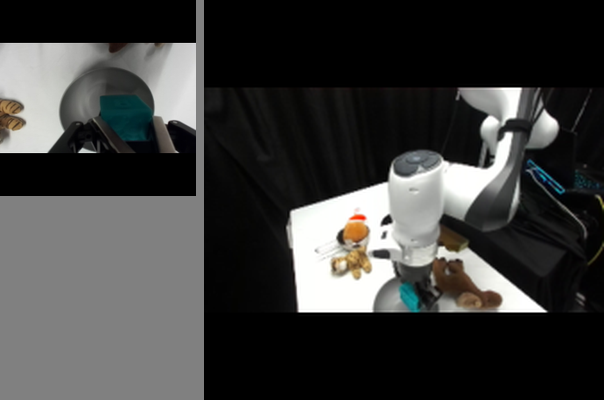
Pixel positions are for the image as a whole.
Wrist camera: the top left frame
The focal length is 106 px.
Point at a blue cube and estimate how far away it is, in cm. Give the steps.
Pixel: (127, 115)
Opposite edges: (103, 119), (151, 116)
Span in pixels = sqrt((151 - 103)^2 + (119 - 116)^2) = 48 px
Physical span: about 5.0 cm
Distance from the camera = focal length * physical span / span in pixels = 106 * 5.0 / 48 = 11.0 cm
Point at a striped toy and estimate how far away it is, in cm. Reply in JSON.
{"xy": [12, 123], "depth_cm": 23.4}
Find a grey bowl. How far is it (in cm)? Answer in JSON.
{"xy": [83, 94], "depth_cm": 22.6}
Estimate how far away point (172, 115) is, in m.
0.262
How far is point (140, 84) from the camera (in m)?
0.182
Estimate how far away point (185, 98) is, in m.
0.248
